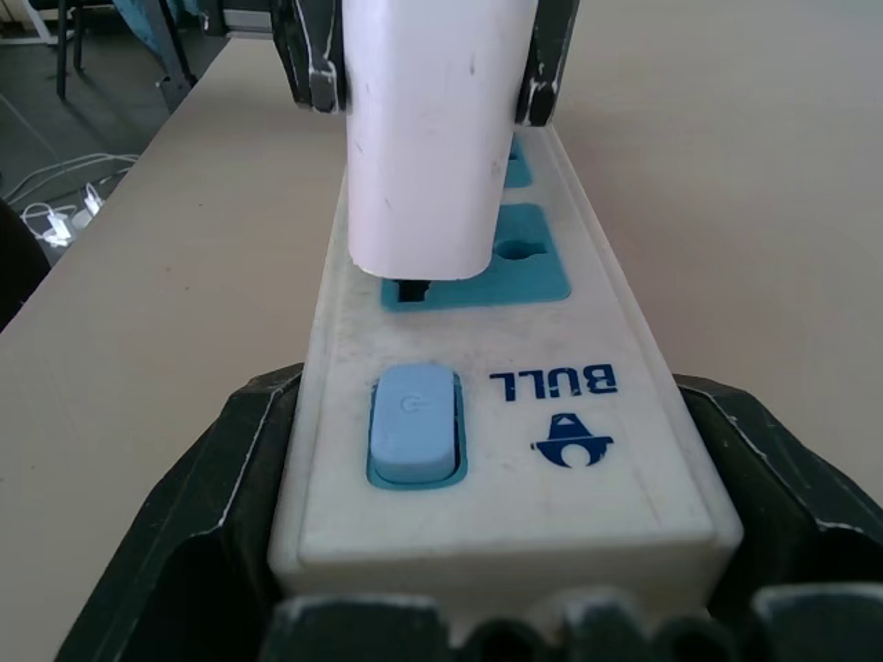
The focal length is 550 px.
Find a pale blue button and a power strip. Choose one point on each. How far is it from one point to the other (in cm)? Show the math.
Pale blue button: pixel (411, 444), depth ≈ 6.9 cm
Power strip: pixel (589, 488), depth ≈ 6.7 cm
Difference in the image plane ≈ 2.3 cm
Depth difference = 6.9 - 6.7 = 0.2 cm
Distance = sqrt(difference in the image plane^2 + depth difference^2) = sqrt(2.3^2 + 0.2^2) = 2.3 cm
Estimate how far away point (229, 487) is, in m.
0.063
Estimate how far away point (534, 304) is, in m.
0.091
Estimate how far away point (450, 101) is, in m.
0.066
